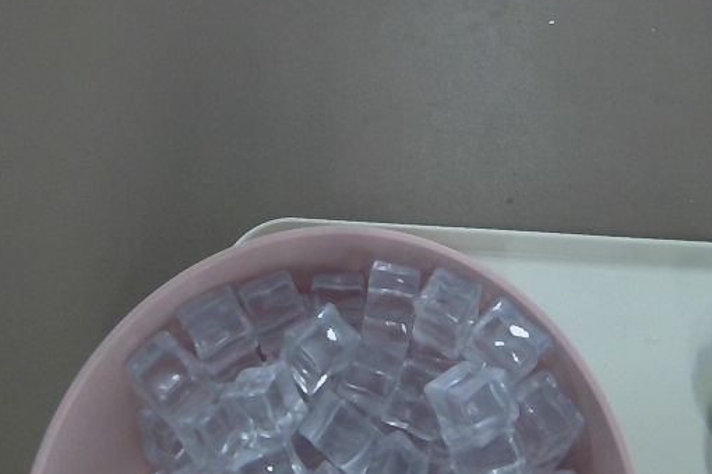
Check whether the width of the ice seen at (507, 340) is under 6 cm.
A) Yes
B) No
A
